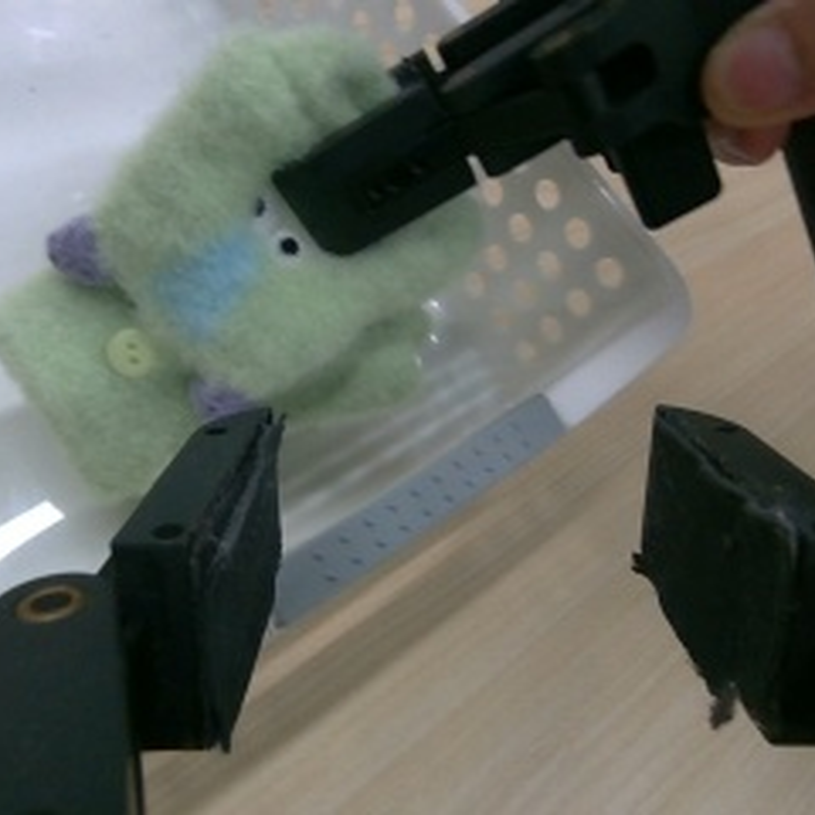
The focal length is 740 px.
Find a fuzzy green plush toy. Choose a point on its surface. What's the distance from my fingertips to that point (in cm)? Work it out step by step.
Where the fingertips would meet: at (474, 449), depth ≈ 11.2 cm
Fuzzy green plush toy: at (188, 317), depth ≈ 15.8 cm
Forward = object depth − fingertip depth = 15.8 − 11.2 = 4.6 cm
Right of the fingertips ≈ -5.7 cm
Down from the fingertips ≈ -2.6 cm
Total distance = √(forward² + right² + down²) = √(4.6² + (-5.7)² + (-2.6)²) = 7.8 cm
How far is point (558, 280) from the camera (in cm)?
22.4
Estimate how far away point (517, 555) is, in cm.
24.2
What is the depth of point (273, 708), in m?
0.194
